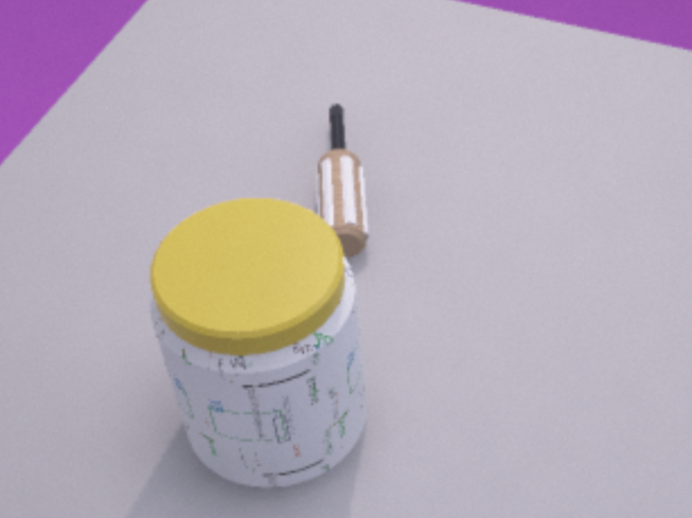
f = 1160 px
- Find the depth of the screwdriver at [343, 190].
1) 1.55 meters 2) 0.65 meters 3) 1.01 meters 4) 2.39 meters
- 2)
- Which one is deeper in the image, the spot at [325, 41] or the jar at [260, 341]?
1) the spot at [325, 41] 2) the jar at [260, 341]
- 1)
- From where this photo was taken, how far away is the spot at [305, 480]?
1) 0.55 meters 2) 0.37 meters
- 1)
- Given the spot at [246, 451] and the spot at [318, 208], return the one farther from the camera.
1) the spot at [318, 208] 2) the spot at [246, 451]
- 1)
